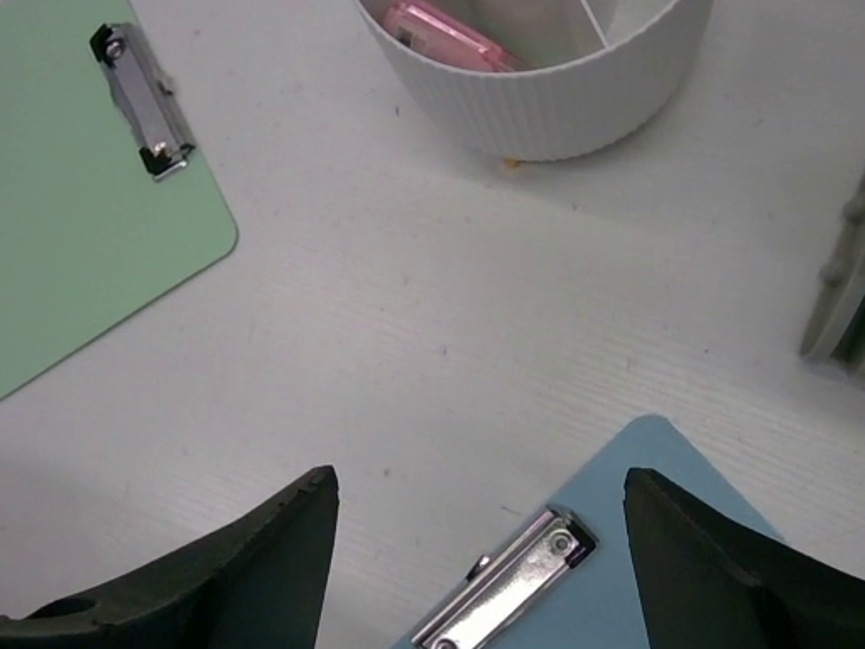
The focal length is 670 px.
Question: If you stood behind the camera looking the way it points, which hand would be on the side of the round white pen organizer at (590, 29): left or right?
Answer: right

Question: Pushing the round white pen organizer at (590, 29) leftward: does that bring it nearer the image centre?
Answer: yes

